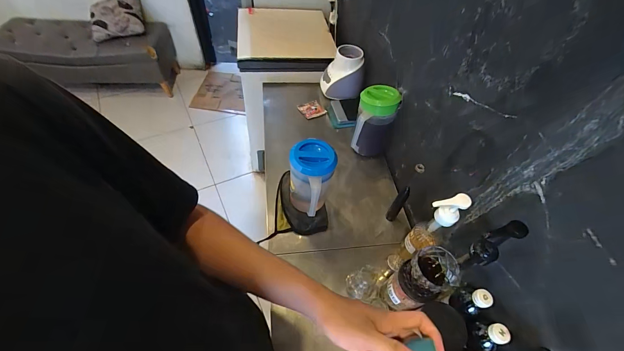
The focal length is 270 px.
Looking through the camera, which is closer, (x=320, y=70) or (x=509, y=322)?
(x=509, y=322)

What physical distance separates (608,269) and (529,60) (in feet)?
1.094

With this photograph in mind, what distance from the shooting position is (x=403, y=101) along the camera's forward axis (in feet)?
2.850

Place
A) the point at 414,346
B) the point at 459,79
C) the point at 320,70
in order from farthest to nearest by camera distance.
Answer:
the point at 320,70 → the point at 459,79 → the point at 414,346

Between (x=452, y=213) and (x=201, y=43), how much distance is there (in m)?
2.478

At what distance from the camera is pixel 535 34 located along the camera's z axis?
453mm

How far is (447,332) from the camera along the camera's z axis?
0.555m

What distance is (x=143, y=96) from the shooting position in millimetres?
1977

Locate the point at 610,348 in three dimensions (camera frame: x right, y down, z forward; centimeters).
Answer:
(40.1, 23.2, 36.5)

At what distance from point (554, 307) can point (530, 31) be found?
0.459m

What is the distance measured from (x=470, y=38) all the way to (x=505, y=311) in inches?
22.07

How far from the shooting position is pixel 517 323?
19.93 inches

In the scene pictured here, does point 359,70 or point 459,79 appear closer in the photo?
point 459,79

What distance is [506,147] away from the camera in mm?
516

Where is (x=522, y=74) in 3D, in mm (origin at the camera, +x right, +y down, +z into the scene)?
(363, -175, 469)

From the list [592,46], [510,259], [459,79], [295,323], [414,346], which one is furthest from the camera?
[295,323]

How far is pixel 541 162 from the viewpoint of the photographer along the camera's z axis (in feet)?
1.451

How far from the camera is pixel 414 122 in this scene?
0.797 m

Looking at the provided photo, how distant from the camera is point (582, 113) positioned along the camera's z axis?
1.240ft

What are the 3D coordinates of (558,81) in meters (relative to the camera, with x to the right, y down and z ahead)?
(0.378, -0.144, 0.417)

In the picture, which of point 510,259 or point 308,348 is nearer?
point 510,259

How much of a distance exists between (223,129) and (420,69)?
156.9 cm

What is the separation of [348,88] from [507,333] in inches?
36.83
